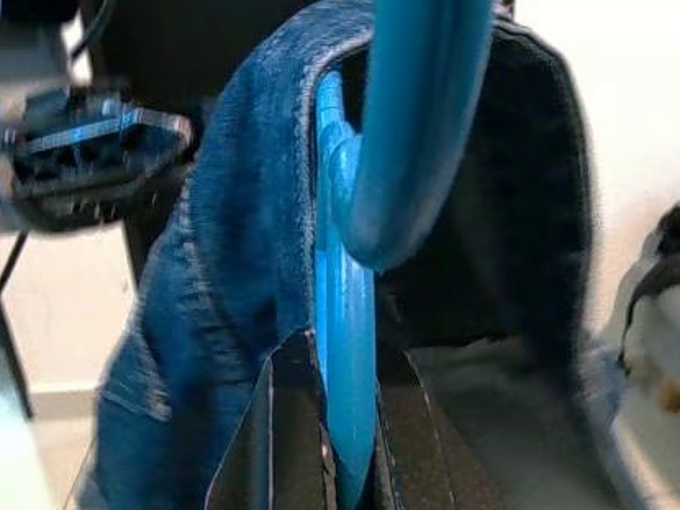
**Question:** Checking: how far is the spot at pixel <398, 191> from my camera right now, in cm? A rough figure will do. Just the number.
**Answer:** 6

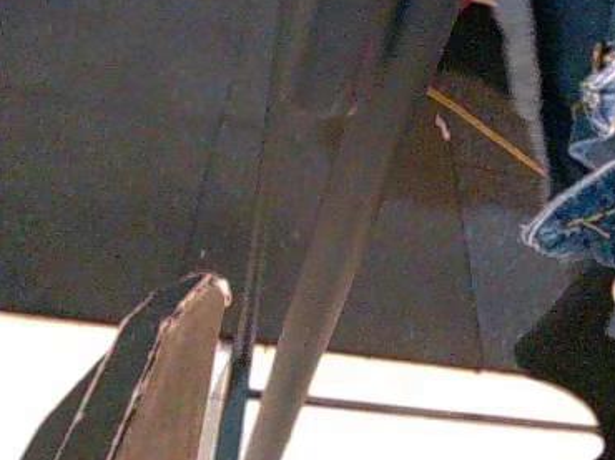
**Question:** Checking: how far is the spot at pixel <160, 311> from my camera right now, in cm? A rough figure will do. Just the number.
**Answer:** 9

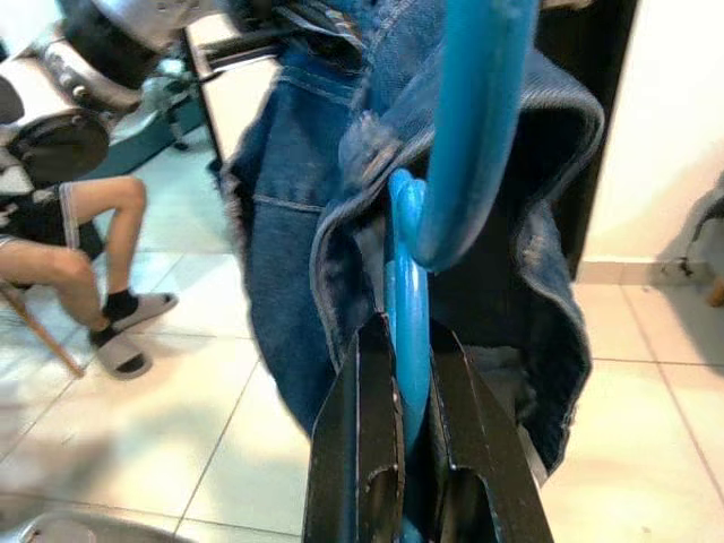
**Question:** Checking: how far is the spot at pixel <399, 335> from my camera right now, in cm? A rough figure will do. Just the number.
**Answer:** 8

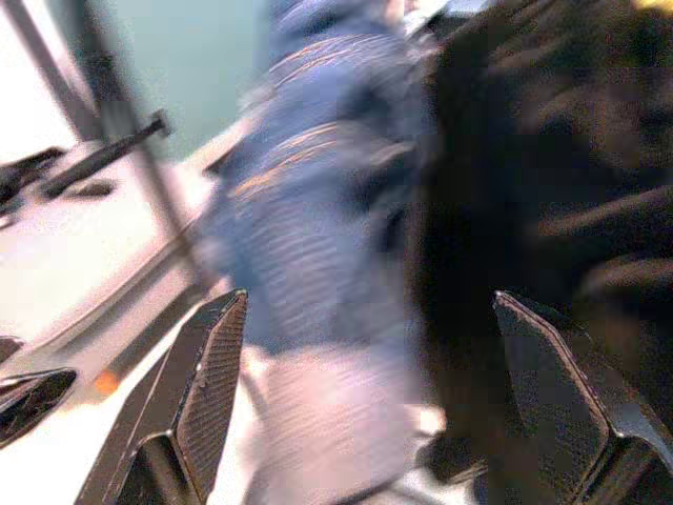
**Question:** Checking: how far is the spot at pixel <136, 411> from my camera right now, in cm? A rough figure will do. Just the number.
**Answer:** 7

